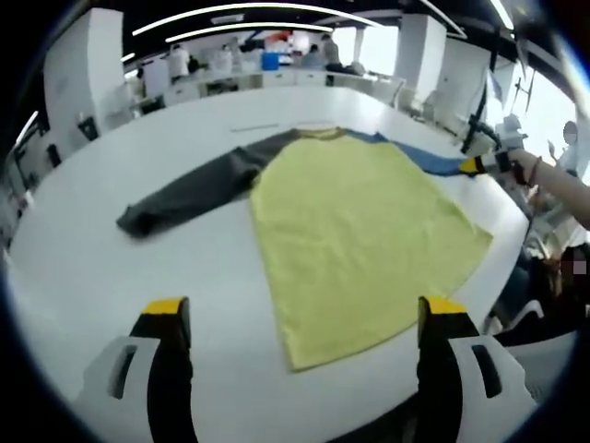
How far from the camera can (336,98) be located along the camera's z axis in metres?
0.747

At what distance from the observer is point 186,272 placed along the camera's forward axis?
0.181 m

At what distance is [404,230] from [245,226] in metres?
0.206

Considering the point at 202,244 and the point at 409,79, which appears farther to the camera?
the point at 409,79

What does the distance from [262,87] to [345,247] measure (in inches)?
91.81

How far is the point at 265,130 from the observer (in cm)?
44.0

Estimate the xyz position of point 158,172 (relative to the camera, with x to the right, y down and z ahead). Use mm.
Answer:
(-290, -90, 310)

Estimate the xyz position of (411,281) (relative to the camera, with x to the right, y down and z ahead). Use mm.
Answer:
(123, 72, 187)

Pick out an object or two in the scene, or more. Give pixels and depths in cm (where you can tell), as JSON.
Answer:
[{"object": "garment", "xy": [355, 235], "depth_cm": 22.9}, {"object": "white table", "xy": [83, 268]}, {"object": "dark grey sleeve", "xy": [189, 189], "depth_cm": 26.9}]

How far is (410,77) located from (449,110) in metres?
1.180

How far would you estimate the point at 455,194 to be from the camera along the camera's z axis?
31.5 cm

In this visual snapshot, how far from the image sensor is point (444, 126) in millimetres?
3332

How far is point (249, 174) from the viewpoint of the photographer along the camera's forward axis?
0.911 feet

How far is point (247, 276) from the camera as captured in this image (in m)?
0.187

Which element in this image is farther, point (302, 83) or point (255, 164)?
point (302, 83)

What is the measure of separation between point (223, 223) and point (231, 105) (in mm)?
595

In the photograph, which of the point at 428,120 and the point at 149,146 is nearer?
the point at 149,146

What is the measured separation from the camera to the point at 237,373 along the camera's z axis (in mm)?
119
